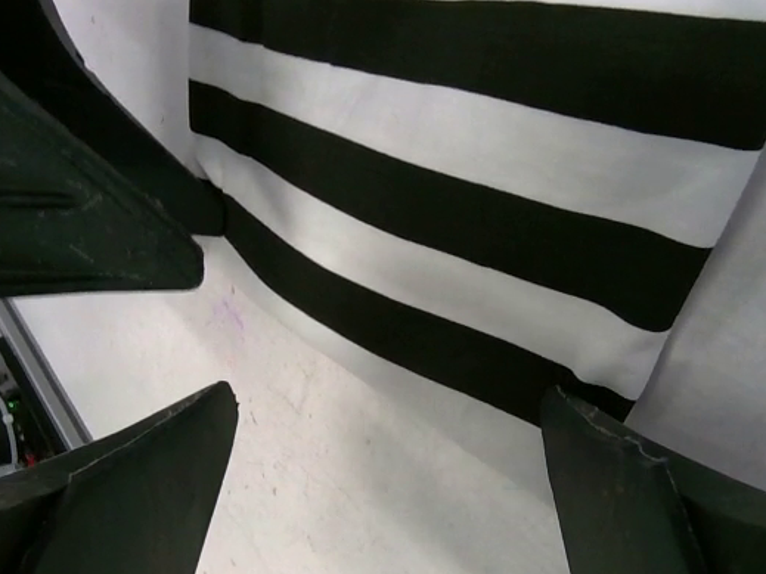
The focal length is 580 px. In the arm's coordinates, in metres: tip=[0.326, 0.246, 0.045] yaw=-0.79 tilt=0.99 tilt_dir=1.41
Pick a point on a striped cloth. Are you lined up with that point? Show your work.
Striped cloth: pixel (481, 171)
Going straight down, the gripper lands at: (460, 381)
Gap right in the image ≈ 0.010 m
Gap up in the image ≈ 0.059 m
Image right, in the arm's axes = (cos(yaw), sin(yaw)) = (cos(-0.79), sin(-0.79)) = (0.704, -0.710)
Image up, in the arm's axes = (-sin(yaw), cos(yaw)) = (0.710, 0.704)
Move = gap right × image right + gap up × image up = 0.010 × (0.704, -0.710) + 0.059 × (0.710, 0.704) = (0.049, 0.034) m
Goal = tip + move = (0.326, 0.246) + (0.049, 0.034) = (0.375, 0.280) m
Distance to move = √(0.049² + 0.034²) = 0.060 m
Lined up (within 0.02 m)? 0.060 ≥ 0.02, so no
